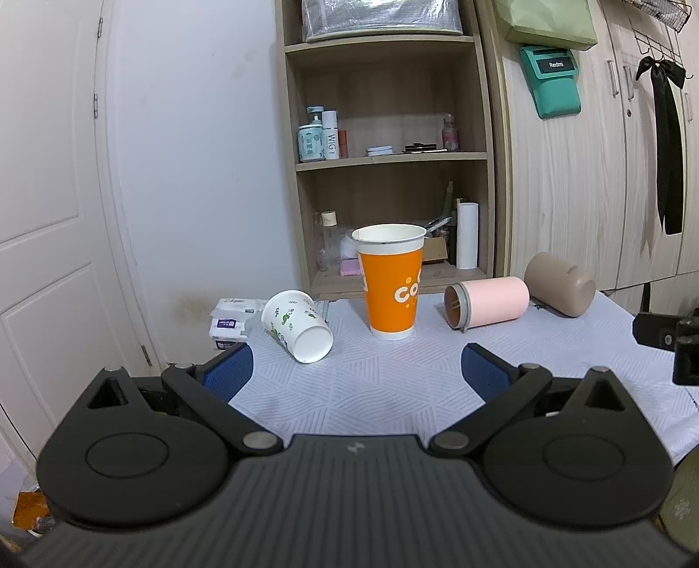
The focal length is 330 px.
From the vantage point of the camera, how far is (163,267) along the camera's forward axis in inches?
47.64

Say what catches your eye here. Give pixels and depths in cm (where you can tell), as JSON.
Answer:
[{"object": "orange paper cup", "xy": [393, 284], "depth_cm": 38.1}, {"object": "white door", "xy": [44, 219]}, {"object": "white printed paper cup", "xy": [297, 326], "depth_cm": 36.6}, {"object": "beige cup", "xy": [559, 284], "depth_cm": 40.1}, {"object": "pink cup", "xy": [487, 303], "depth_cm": 39.6}]

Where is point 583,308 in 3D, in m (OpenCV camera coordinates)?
(0.339, 0.058, 0.392)

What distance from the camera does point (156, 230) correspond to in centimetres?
115.8

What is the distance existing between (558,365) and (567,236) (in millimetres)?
525

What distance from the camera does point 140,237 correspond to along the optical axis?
1.165m

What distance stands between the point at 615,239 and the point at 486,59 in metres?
0.590

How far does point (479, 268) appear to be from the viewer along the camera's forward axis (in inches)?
33.71

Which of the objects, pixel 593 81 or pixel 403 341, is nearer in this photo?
pixel 403 341

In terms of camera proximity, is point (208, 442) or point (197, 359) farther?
point (197, 359)

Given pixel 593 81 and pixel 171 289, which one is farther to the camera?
pixel 171 289

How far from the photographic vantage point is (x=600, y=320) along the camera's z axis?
0.378 m

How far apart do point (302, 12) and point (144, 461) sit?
88.8cm

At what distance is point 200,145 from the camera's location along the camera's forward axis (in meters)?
1.054

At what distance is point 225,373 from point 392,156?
0.695 m

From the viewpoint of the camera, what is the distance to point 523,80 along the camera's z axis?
22.80 inches

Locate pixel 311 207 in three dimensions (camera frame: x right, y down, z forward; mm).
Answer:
(-118, -172, 899)

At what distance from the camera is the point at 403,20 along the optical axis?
590 millimetres
